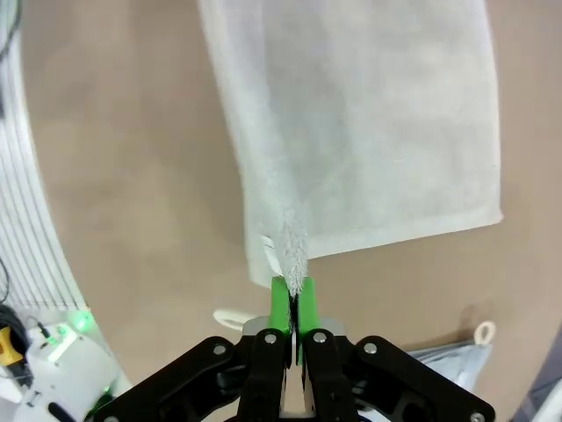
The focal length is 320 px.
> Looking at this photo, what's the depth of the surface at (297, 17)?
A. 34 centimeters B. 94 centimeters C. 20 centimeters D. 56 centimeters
C
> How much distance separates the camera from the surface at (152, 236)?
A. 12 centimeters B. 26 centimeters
B
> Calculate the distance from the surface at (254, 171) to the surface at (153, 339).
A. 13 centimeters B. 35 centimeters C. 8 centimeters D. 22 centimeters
D
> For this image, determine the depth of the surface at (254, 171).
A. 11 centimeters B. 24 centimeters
B
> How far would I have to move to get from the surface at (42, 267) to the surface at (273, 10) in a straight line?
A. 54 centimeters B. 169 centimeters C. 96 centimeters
A
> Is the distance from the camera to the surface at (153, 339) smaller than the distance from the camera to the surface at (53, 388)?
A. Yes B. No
A
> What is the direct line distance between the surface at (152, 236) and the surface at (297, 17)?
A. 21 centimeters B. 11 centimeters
A
